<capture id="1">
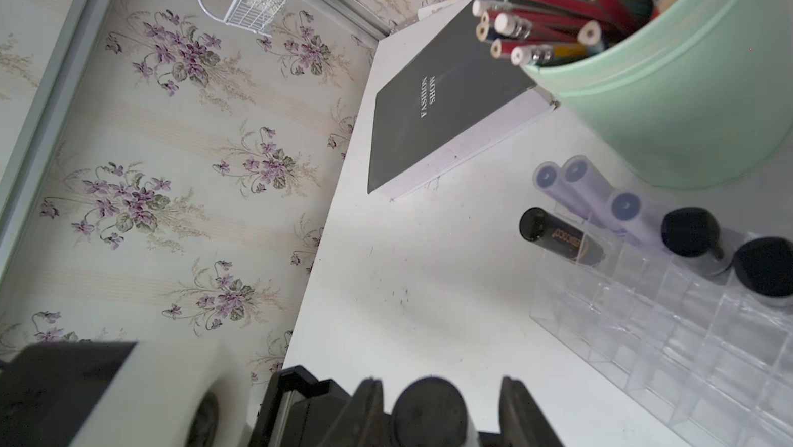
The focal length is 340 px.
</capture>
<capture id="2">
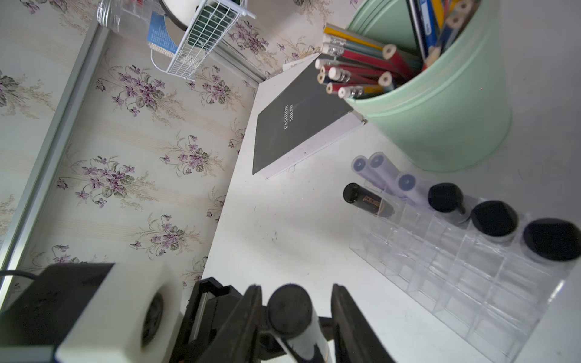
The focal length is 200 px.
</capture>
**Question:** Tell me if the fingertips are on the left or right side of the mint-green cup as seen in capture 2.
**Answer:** Left.

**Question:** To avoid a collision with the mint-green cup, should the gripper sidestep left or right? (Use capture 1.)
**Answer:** Left.

